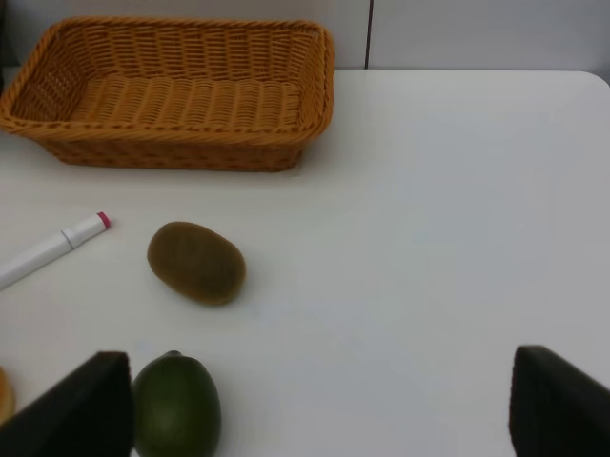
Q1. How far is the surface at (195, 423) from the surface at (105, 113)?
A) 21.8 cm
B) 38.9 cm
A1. B

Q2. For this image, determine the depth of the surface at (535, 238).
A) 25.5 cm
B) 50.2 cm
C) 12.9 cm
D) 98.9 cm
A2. B

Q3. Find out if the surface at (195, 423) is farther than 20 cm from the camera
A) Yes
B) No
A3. A

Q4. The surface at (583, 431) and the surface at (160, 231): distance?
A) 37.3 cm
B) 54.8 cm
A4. A

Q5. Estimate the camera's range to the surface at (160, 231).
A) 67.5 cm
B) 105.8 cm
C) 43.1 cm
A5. C

